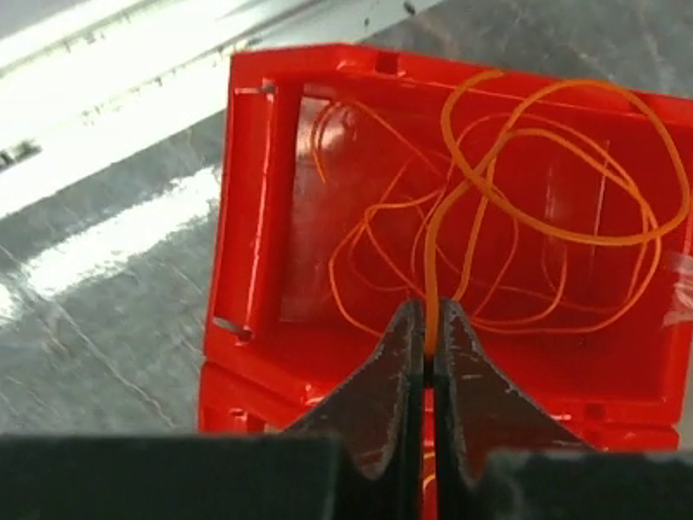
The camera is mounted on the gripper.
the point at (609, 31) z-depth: 11.6 inches.
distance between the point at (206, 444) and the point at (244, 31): 11.7 inches.
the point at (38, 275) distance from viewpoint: 11.9 inches.
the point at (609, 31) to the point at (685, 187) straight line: 4.1 inches.
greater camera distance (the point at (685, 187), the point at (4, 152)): The point at (4, 152).
